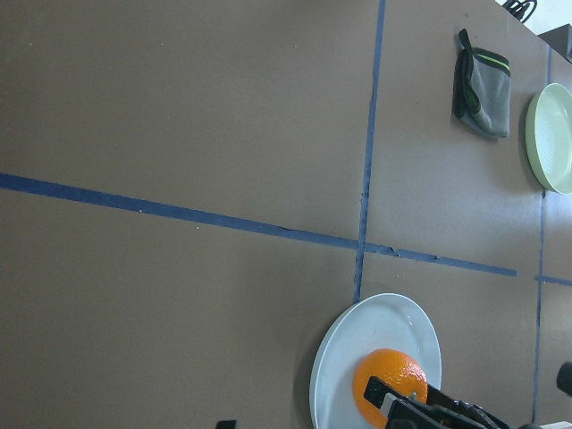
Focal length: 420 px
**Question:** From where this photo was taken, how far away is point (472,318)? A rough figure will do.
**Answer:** 56 centimetres

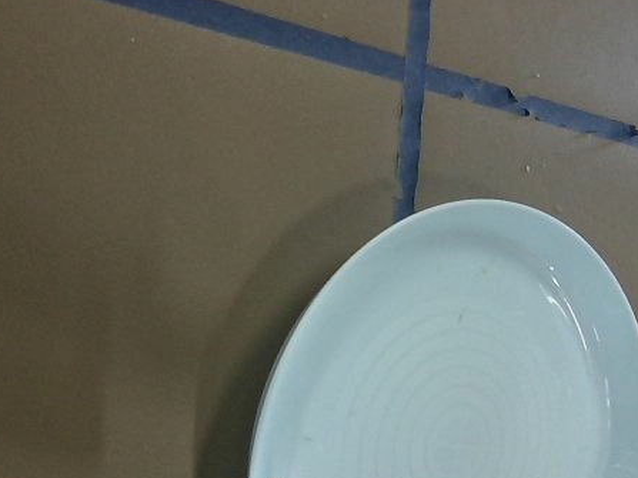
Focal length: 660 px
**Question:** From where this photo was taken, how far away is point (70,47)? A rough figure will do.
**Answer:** 19 centimetres

